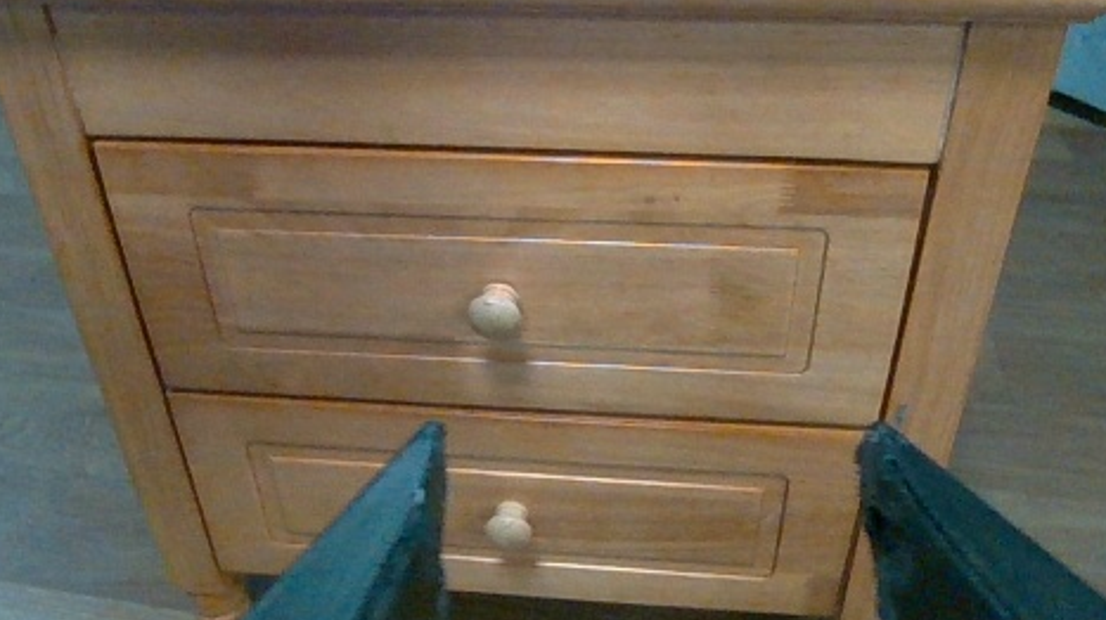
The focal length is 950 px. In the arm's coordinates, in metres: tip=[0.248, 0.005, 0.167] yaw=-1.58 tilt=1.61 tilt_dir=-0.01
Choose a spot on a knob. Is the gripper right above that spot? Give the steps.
Knob: pixel (498, 306)
Where the gripper would land: below the picture
Offset right in the picture ≈ -0.043 m
Offset up in the picture ≈ 0.281 m
Picture right, in the arm's axes = (cos(yaw), sin(yaw)) = (cos(-1.58), sin(-1.58)) = (-0.009, -1.000)
Picture up, in the arm's axes = (-sin(yaw), cos(yaw)) = (1.000, -0.009)
Move = offset right * picture right + offset up * picture up = -0.043 * (-0.009, -1.000) + 0.281 * (1.000, -0.009) = (0.281, 0.040) m
Goal = tip + move = (0.248, 0.005) + (0.281, 0.040) = (0.529, 0.045) m
Length of the move = sqrt(0.281^2 + 0.040^2) = 0.284 m
Lined up (within 0.02 m)? 0.284 >= 0.02, so no
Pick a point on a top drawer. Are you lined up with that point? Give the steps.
Top drawer: pixel (777, 91)
Where the gripper would land: below the picture
Offset right in the picture ≈ 0.073 m
Offset up in the picture ≈ 0.279 m
Picture right, in the arm's axes = (cos(yaw), sin(yaw)) = (cos(-1.58), sin(-1.58)) = (-0.009, -1.000)
Picture up, in the arm's axes = (-sin(yaw), cos(yaw)) = (1.000, -0.009)
Move = offset right * picture right + offset up * picture up = 0.073 * (-0.009, -1.000) + 0.279 * (1.000, -0.009) = (0.278, -0.076) m
Goal = tip + move = (0.248, 0.005) + (0.278, -0.076) = (0.526, -0.071) m
Length of the move = sqrt(0.278^2 + (-0.076)^2) = 0.288 m
Lined up (within 0.02 m)? 0.288 >= 0.02, so no
